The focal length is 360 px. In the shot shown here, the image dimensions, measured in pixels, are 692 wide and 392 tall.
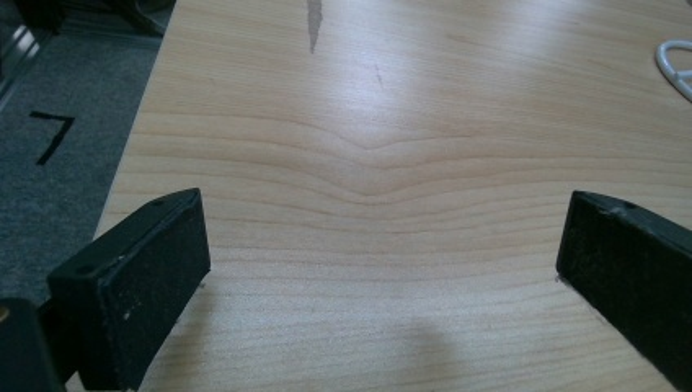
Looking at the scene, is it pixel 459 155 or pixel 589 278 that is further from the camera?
pixel 459 155

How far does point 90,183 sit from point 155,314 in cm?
88.1

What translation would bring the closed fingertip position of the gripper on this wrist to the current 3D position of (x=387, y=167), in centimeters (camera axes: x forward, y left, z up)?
(3.9, -0.8, 1.4)

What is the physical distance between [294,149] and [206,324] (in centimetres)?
7.3

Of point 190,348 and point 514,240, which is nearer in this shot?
point 190,348

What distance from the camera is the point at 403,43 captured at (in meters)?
0.211

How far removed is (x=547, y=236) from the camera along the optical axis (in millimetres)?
148

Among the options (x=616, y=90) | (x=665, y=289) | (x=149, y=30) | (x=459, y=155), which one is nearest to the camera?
(x=665, y=289)

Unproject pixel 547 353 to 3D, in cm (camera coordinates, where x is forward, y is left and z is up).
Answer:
(11.7, -6.7, -5.2)

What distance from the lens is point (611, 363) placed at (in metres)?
0.120

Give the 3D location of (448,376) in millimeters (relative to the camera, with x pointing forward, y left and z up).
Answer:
(106, -31, -54)

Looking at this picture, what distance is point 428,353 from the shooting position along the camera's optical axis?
0.109 m

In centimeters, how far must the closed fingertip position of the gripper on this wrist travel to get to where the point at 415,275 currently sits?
3.2

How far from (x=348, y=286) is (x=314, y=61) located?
12.0 centimetres

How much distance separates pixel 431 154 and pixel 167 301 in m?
0.124

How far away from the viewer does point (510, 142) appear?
0.179 metres

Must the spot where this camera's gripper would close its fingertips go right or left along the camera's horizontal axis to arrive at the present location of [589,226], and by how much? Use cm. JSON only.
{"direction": "right", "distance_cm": 4.9}

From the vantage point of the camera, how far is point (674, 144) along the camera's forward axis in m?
0.215

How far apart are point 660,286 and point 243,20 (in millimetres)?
201

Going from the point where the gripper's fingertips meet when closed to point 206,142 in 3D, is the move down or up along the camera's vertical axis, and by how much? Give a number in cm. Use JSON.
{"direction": "up", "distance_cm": 2.3}

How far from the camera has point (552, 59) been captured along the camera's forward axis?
243mm

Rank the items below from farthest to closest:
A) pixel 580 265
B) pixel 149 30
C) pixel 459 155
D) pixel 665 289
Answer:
pixel 149 30 > pixel 459 155 > pixel 580 265 > pixel 665 289

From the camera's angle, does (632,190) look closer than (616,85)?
Yes

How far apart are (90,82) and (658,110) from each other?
3.770ft

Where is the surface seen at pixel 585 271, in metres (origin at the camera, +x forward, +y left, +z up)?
(0.086, -0.059, -0.019)

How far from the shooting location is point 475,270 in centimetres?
13.0

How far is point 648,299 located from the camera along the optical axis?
0.233 feet
